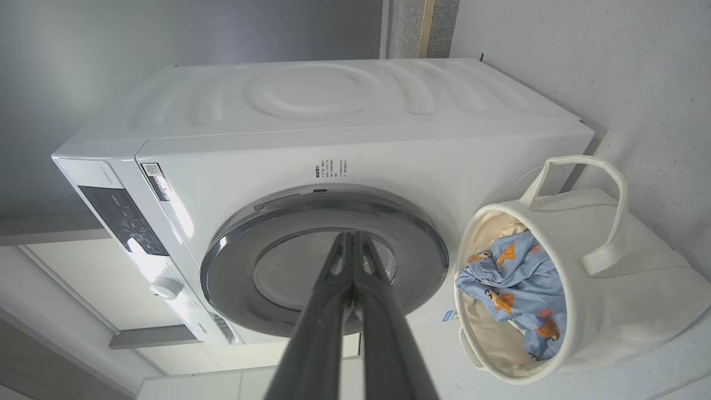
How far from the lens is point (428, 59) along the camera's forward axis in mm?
753

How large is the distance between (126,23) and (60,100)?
45.6 cm

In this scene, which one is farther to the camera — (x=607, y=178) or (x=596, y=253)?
(x=607, y=178)

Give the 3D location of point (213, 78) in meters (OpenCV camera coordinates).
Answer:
(-0.313, -0.271, 0.615)

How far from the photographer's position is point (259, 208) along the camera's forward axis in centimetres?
42.2

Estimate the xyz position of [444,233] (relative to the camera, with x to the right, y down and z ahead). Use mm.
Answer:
(183, 69, 547)

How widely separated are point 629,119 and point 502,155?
0.203 meters

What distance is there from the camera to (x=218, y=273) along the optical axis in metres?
0.493

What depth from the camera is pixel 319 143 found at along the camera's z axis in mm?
393

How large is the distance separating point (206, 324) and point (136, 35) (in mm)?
1088

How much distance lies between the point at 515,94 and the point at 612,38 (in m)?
0.166

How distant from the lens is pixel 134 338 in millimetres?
1661

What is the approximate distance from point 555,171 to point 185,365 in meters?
2.507

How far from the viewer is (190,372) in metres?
2.014

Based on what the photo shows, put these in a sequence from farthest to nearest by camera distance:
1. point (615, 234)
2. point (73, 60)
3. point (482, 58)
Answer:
point (73, 60) > point (482, 58) > point (615, 234)

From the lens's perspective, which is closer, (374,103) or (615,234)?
(615,234)

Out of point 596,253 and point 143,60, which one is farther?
point 143,60

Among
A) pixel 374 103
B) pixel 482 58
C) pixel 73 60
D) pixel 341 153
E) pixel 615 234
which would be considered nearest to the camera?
pixel 615 234

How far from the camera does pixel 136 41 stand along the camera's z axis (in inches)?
40.04

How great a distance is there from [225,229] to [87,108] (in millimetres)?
1210

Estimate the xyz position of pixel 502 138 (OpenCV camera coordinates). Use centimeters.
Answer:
(23.3, -9.3, 42.1)

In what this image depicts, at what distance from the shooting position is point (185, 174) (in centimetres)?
39.0

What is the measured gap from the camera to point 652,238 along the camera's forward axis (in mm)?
355
